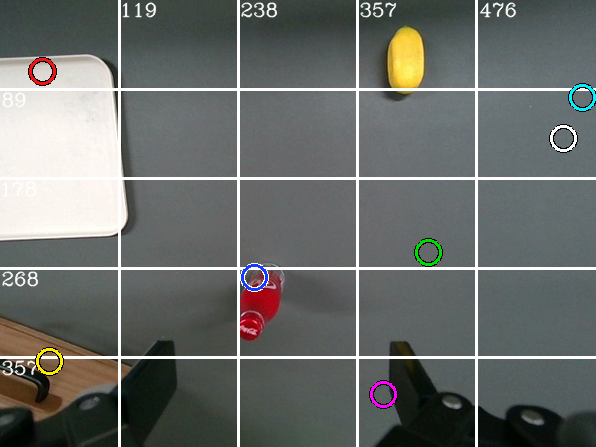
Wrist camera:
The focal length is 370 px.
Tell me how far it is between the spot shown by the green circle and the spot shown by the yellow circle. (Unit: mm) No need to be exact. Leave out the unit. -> 609
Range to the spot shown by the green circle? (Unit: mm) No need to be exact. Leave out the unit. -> 572
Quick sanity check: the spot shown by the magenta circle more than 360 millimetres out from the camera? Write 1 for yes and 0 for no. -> 1
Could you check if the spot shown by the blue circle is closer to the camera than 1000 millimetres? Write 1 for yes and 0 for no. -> 1
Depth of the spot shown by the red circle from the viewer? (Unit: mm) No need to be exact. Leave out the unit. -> 540
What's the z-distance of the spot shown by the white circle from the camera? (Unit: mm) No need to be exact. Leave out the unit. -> 544
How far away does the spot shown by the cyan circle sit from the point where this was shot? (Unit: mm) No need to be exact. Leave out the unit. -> 535
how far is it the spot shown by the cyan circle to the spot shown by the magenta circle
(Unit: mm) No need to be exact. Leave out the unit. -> 557
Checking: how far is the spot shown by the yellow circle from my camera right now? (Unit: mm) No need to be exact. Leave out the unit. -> 556
